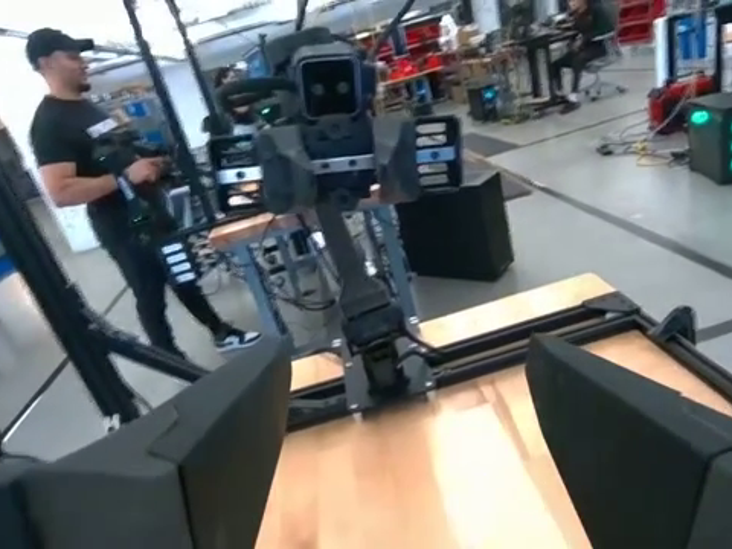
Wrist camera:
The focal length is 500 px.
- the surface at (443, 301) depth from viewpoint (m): 2.62
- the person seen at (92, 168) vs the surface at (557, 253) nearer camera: person seen at (92, 168)
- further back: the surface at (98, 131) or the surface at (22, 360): surface at (22, 360)
